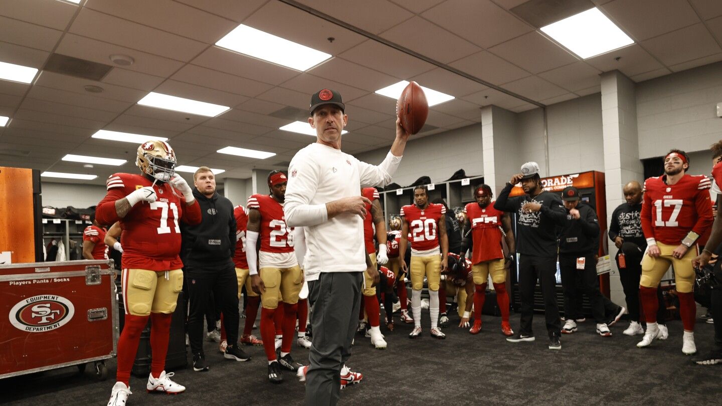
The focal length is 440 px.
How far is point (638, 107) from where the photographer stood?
703 centimetres

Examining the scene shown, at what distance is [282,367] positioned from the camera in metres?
3.48

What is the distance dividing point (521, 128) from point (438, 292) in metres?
4.74

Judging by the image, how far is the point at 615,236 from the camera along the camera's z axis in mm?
4973

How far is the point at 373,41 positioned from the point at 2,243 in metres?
4.14

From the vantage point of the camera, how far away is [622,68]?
644cm

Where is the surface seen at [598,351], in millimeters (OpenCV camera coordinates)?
(2148, 1340, 3961)

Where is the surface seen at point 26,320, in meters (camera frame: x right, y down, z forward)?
(-2.32, 0.81, 3.04)

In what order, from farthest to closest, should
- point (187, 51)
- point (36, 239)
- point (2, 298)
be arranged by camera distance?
point (187, 51), point (36, 239), point (2, 298)

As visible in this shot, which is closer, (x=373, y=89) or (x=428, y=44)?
(x=428, y=44)

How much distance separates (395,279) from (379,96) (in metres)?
3.32

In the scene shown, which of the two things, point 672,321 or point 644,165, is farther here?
point 644,165

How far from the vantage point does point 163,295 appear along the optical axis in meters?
2.91

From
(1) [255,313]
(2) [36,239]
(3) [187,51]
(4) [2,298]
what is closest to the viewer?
(4) [2,298]

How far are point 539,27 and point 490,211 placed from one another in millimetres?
2196

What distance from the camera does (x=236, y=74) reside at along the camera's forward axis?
609 cm

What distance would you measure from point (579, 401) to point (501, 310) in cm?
220

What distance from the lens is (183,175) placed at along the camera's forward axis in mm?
13070

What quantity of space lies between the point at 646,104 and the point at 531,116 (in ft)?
6.35

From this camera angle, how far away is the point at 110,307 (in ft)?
11.2

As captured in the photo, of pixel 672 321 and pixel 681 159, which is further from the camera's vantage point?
pixel 672 321

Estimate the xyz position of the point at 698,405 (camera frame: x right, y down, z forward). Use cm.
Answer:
(197, 118, 255)

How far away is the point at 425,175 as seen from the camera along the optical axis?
10.3 metres
